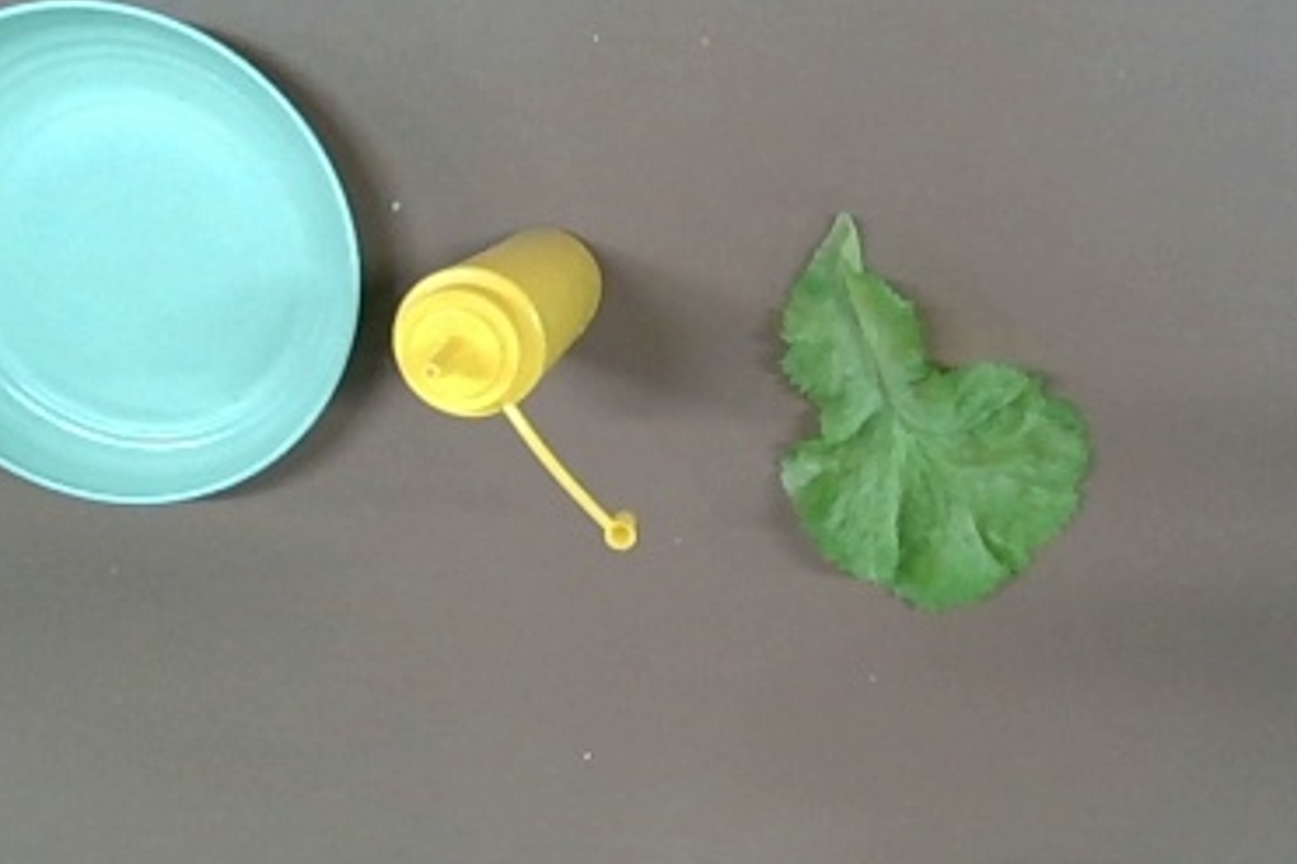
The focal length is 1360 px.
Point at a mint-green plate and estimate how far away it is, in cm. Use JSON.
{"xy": [106, 243], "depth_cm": 54.7}
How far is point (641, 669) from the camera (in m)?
0.603
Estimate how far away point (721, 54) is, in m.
0.532
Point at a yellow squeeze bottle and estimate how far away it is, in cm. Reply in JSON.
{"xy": [480, 330], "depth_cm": 40.7}
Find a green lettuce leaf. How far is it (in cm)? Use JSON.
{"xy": [938, 477], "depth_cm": 56.8}
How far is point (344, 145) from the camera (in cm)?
54.1
